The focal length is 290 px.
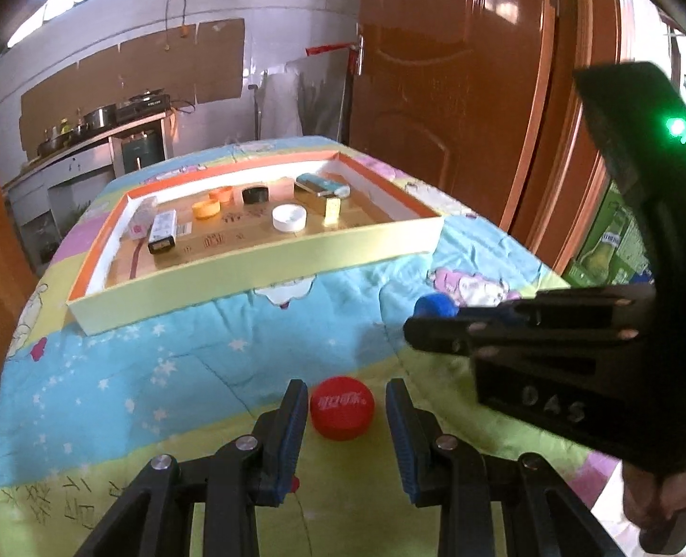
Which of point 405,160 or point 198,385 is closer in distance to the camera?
point 198,385

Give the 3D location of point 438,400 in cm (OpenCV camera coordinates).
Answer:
(4.9, 6.2, 13.5)

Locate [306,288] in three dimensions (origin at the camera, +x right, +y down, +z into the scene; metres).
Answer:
(-0.025, 0.007, 0.197)

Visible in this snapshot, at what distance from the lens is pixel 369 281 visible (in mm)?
207

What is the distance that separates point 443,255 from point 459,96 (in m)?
0.576

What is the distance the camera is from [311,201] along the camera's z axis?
291mm

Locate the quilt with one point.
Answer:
[172, 351]

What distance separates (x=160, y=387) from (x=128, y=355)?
3.8cm

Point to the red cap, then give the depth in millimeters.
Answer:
[342,409], 118 millimeters

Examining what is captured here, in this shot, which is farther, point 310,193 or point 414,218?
point 310,193

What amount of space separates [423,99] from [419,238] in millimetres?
690

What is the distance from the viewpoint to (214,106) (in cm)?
164.4

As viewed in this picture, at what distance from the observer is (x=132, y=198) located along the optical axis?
0.961 feet

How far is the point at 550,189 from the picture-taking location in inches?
18.17

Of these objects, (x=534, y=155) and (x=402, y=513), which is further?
(x=534, y=155)

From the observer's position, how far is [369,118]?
987 mm

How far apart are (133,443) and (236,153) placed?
545 mm

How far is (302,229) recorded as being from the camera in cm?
25.9

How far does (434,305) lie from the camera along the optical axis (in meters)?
0.146
